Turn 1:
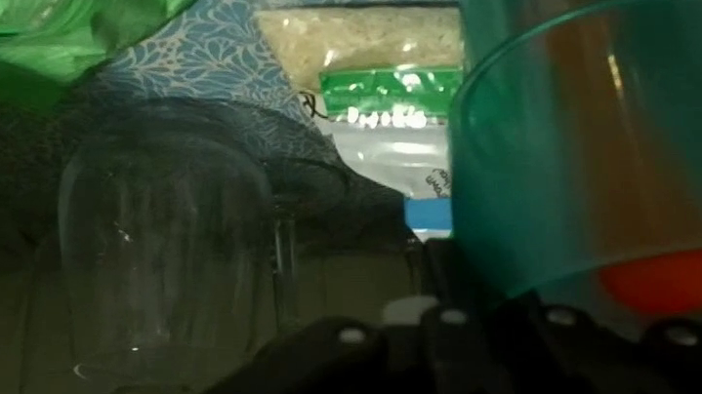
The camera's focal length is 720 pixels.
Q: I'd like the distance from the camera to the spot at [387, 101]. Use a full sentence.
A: The camera is separated from the spot at [387, 101] by 26.2 cm.
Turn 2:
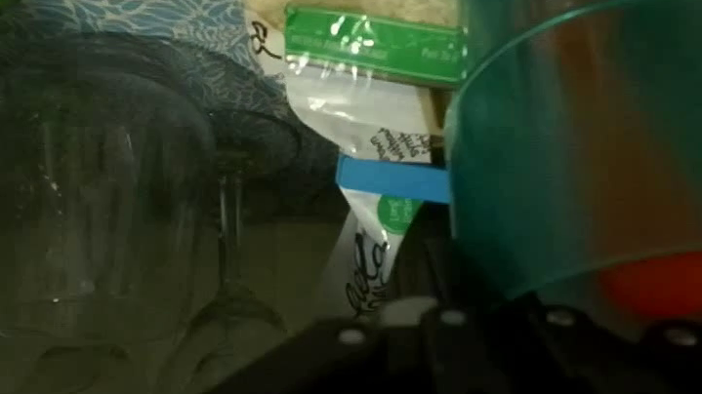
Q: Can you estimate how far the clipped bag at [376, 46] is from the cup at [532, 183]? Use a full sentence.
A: The segment joining the cup at [532, 183] and the clipped bag at [376, 46] has a length of 11.6 cm.
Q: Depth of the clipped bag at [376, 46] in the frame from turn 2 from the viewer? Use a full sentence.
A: The clipped bag at [376, 46] in the frame from turn 2 sits 24.4 cm from the camera.
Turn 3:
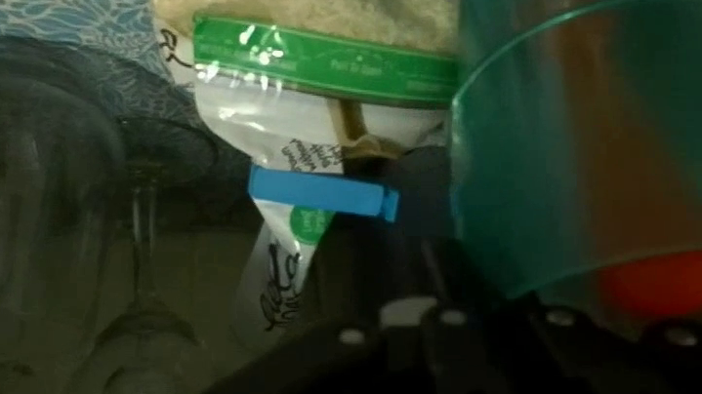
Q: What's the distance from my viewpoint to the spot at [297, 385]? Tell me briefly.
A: The spot at [297, 385] is at a depth of 10.6 cm.
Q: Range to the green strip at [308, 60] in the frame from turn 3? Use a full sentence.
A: The green strip at [308, 60] in the frame from turn 3 is at a depth of 24.5 cm.
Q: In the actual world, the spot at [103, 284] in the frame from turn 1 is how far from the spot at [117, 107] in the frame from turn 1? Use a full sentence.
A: The estimated distance from the spot at [117, 107] in the frame from turn 1 to the spot at [103, 284] in the frame from turn 1 is 7.6 cm.
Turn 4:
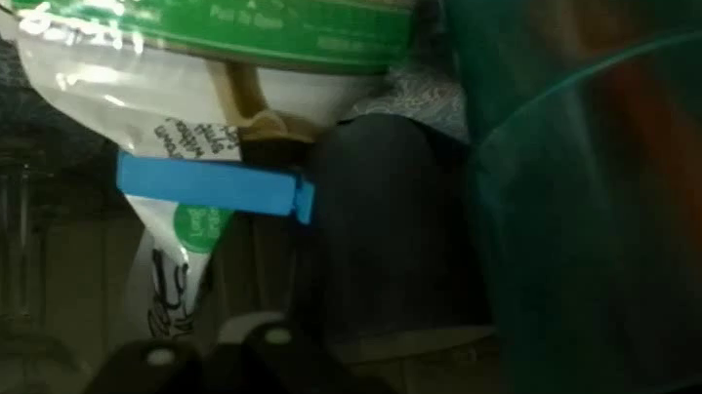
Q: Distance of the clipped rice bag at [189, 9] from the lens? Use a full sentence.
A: The range from the camera to the clipped rice bag at [189, 9] is 17.4 cm.
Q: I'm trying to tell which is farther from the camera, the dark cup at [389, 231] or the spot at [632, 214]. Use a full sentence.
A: Of the dark cup at [389, 231] and the spot at [632, 214], the more distant from the viewpoint is the dark cup at [389, 231].
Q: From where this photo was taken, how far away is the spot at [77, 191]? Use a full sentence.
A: From where the picture was taken, the spot at [77, 191] is about 34.9 cm away.
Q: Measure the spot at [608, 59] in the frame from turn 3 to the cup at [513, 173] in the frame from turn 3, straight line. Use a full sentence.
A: Taking depth into account, the spot at [608, 59] in the frame from turn 3 and the cup at [513, 173] in the frame from turn 3 are 2.9 cm apart.
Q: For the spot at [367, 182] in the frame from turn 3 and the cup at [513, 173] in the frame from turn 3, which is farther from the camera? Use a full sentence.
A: When the spot at [367, 182] in the frame from turn 3 and the cup at [513, 173] in the frame from turn 3 are compared by camera distance, the farther is the spot at [367, 182] in the frame from turn 3.
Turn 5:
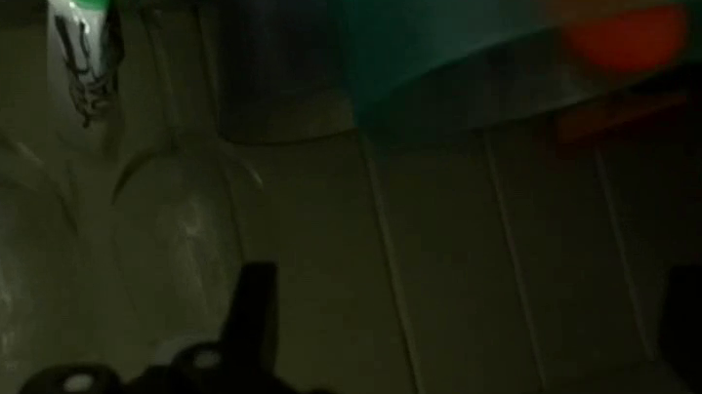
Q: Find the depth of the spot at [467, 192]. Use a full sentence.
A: Along the camera's viewing axis, the spot at [467, 192] is 44.2 cm out.
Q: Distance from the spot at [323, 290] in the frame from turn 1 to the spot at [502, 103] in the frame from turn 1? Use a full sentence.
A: The spot at [323, 290] in the frame from turn 1 lies at a distance from the spot at [502, 103] in the frame from turn 1 of about 33.8 cm.
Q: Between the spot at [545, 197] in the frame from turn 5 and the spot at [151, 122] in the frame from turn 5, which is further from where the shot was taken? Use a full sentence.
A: Of the spot at [151, 122] in the frame from turn 5 and the spot at [545, 197] in the frame from turn 5, the more distant from the viewpoint is the spot at [545, 197] in the frame from turn 5.
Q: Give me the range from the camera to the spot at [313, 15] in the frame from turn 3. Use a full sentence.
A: Seen from the camera, the spot at [313, 15] in the frame from turn 3 lies at a depth of 24.2 cm.
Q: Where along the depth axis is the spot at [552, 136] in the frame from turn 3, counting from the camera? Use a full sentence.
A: The spot at [552, 136] in the frame from turn 3 has a depth from the camera of 14.4 cm.
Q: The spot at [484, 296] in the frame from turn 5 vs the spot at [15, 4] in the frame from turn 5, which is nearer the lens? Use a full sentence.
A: In the depth comparison of the spot at [484, 296] in the frame from turn 5 and the spot at [15, 4] in the frame from turn 5, the closer one is the spot at [15, 4] in the frame from turn 5.
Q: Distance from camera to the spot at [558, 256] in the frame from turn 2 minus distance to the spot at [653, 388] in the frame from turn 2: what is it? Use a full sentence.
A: The depth of the spot at [558, 256] in the frame from turn 2 minus the depth of the spot at [653, 388] in the frame from turn 2 comes out to 3.1 cm.
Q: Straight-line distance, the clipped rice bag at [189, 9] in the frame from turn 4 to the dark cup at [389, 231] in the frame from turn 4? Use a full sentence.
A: The direct distance between the clipped rice bag at [189, 9] in the frame from turn 4 and the dark cup at [389, 231] in the frame from turn 4 works out to 14.7 cm.
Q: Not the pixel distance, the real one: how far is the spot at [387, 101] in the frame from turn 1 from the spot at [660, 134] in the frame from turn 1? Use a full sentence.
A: The direct distance between the spot at [387, 101] in the frame from turn 1 and the spot at [660, 134] in the frame from turn 1 works out to 13.7 cm.
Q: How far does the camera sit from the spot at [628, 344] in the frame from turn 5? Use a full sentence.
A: The distance between the lens and the spot at [628, 344] in the frame from turn 5 is 46.2 cm.
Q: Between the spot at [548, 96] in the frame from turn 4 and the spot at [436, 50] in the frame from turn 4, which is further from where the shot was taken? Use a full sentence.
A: Between the spot at [436, 50] in the frame from turn 4 and the spot at [548, 96] in the frame from turn 4, the one lying at greater depth is the spot at [436, 50] in the frame from turn 4.
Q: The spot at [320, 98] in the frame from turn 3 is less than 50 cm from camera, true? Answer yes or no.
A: yes
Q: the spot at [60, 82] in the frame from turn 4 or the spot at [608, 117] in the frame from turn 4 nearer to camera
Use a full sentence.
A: In the depth comparison of the spot at [60, 82] in the frame from turn 4 and the spot at [608, 117] in the frame from turn 4, the closer one is the spot at [608, 117] in the frame from turn 4.
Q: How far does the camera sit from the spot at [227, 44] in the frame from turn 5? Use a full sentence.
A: The spot at [227, 44] in the frame from turn 5 lies at roughly 30.9 cm from the camera.
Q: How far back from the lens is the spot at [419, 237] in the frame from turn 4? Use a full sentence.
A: The camera sees the spot at [419, 237] in the frame from turn 4 at a depth of 29.8 cm.
